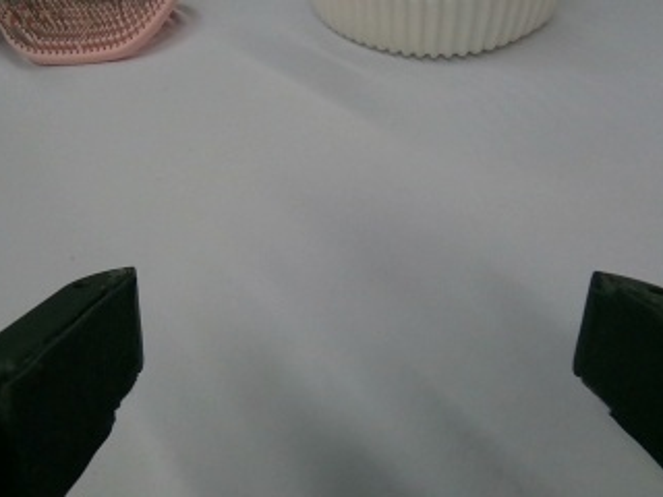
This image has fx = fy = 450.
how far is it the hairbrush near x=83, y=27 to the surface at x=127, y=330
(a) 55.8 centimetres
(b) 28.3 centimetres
(b) 28.3 centimetres
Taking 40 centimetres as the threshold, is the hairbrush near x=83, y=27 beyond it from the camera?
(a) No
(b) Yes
(a) No
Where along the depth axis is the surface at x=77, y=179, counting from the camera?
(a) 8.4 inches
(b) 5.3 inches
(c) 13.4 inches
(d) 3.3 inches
(a) 8.4 inches
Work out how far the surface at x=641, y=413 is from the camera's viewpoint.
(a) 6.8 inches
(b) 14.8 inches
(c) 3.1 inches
(c) 3.1 inches
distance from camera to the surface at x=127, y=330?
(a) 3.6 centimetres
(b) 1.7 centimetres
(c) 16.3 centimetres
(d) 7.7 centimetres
(d) 7.7 centimetres
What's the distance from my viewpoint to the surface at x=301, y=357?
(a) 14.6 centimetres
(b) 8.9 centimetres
(a) 14.6 centimetres
